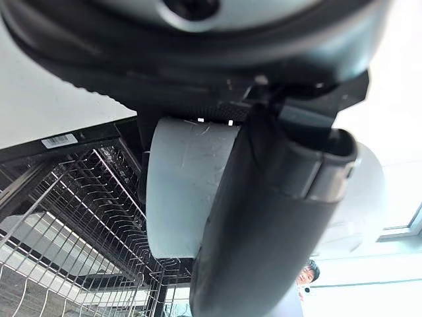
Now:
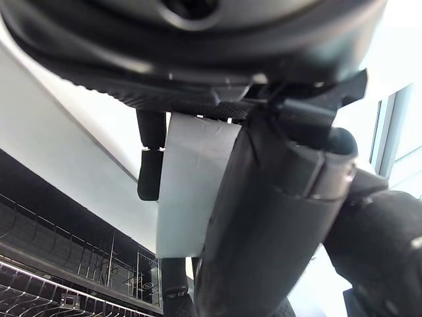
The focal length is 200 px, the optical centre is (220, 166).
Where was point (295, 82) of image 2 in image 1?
on the gripper
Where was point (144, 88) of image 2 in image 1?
on the gripper
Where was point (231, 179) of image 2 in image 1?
on the gripper
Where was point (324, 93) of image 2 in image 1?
on the gripper
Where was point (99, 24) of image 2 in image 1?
on the gripper
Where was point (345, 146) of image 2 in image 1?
on the gripper
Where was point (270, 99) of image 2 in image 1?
on the gripper
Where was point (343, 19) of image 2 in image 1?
on the gripper
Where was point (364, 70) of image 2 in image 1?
on the gripper
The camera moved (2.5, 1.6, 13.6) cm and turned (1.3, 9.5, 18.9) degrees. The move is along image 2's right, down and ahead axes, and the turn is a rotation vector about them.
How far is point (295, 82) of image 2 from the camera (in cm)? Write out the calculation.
Same point in image 1: it moves with the camera, so can't triangulate
Estimated depth ~ 5.0 cm
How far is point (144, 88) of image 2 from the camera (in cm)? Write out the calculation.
Same point in image 1: it moves with the camera, so can't triangulate
Estimated depth ~ 5.2 cm
